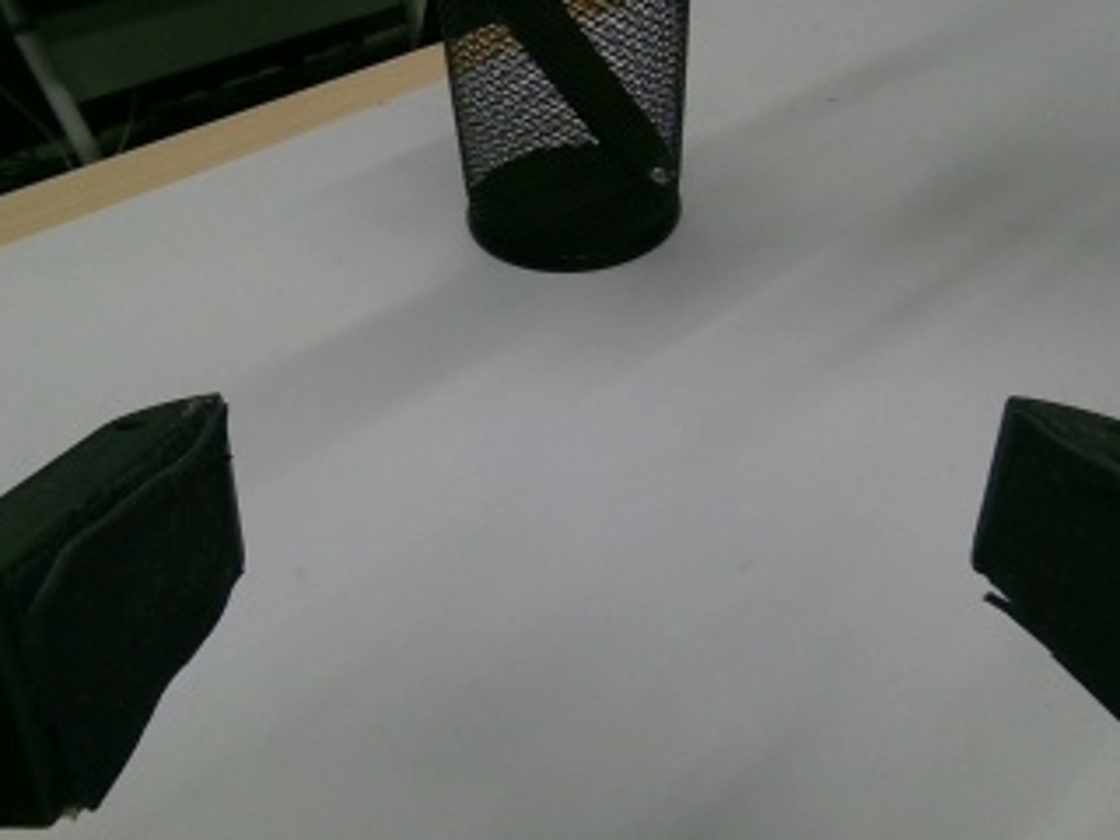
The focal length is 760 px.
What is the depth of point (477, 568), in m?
0.190
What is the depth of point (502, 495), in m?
0.206
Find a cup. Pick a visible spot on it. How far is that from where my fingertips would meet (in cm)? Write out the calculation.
Where the fingertips would meet: pixel (621, 434), depth ≈ 11.2 cm
Cup: pixel (572, 159), depth ≈ 24.5 cm
Forward = object depth - fingertip depth = 24.5 - 11.2 = 13.3 cm
Right of the fingertips ≈ -0.4 cm
Down from the fingertips ≈ -8.6 cm
Straight-line distance = sqrt(forward^2 + right^2 + down^2) = sqrt(13.3^2 + (-0.4)^2 + (-8.6)^2) = 15.8 cm
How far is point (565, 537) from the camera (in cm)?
19.5
